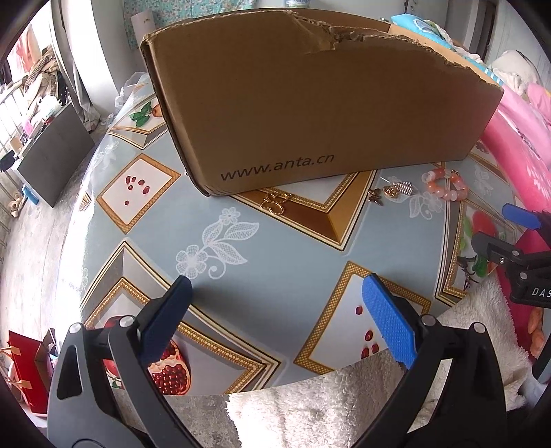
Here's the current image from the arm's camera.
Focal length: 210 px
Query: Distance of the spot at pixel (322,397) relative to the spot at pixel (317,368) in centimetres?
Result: Approx. 2.0 cm
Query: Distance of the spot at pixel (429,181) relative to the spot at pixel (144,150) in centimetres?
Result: Approx. 27.4 cm
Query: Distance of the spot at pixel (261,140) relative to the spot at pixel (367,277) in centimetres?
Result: Approx. 9.6 cm
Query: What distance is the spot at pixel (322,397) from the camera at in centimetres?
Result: Approx. 8.2 cm
